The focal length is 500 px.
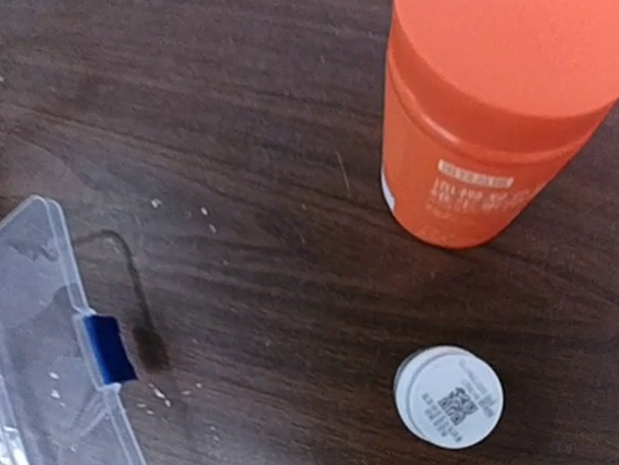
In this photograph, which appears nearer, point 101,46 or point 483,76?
point 483,76

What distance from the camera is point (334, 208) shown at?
0.190 meters

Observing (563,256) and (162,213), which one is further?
(162,213)

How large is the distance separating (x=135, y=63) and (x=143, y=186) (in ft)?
0.208

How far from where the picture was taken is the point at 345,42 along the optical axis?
20.8cm

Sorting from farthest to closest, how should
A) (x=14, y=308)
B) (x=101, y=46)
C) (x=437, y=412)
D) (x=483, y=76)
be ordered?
(x=101, y=46)
(x=14, y=308)
(x=437, y=412)
(x=483, y=76)

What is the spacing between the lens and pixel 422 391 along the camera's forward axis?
0.123m

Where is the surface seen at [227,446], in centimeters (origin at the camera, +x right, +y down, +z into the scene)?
(-3.1, 7.8, 17.3)

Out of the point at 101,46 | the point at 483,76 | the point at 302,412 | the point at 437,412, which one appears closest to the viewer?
the point at 483,76

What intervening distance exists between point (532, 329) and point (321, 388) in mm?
80

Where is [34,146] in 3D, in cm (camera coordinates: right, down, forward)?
(-13.2, -4.2, 21.6)

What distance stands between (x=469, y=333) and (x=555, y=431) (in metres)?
0.051

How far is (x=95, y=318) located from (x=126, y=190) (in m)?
0.059

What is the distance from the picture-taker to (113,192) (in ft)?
0.668

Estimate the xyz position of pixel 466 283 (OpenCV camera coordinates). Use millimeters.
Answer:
(57, 18, 177)

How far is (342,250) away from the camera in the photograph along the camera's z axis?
186 mm

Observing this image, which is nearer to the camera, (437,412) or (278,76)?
(437,412)

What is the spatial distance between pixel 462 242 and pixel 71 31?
0.712ft

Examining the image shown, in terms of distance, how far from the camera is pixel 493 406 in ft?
0.393

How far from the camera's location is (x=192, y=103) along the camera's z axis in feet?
0.685

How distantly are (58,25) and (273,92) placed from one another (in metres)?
0.134

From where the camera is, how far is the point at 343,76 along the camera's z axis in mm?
203

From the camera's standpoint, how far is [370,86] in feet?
0.659
